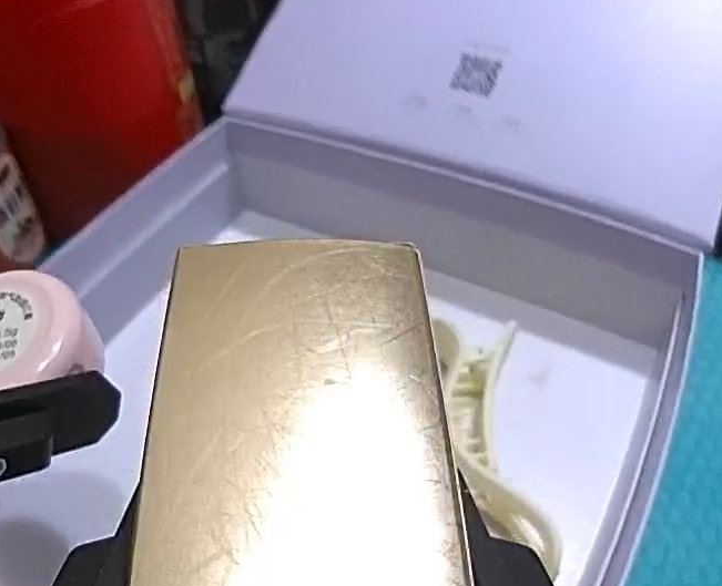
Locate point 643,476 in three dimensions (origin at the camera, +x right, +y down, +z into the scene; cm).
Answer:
(8.5, 5.4, 18.6)

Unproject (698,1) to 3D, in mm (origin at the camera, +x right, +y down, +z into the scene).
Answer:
(149, -126, 254)

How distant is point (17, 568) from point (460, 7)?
0.293 meters

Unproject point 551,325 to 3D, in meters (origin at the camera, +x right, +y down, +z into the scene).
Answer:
(0.080, 0.013, 0.279)

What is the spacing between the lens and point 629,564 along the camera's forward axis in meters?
0.152

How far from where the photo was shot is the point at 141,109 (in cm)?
29.5

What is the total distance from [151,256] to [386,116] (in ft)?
0.389

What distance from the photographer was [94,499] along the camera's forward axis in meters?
0.229

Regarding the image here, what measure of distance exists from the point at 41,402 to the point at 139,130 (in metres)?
0.197

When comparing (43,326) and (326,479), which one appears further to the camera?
(43,326)

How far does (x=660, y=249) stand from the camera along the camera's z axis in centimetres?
23.8

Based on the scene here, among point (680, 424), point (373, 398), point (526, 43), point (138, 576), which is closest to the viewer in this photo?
point (138, 576)

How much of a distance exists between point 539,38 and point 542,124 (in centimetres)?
4.3

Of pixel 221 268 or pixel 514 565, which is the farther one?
pixel 221 268

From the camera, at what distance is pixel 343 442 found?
9.8cm

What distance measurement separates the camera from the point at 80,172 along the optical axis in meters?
0.300

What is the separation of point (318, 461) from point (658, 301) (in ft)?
0.661

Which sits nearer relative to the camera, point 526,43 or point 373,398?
point 373,398

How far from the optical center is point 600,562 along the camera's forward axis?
193 millimetres

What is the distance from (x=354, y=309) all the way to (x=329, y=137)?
18.8 centimetres

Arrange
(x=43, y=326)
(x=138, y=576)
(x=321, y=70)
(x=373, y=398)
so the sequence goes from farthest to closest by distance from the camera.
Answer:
(x=321, y=70) → (x=43, y=326) → (x=373, y=398) → (x=138, y=576)

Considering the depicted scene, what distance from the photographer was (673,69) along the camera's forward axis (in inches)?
9.80

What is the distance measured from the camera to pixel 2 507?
0.736 ft
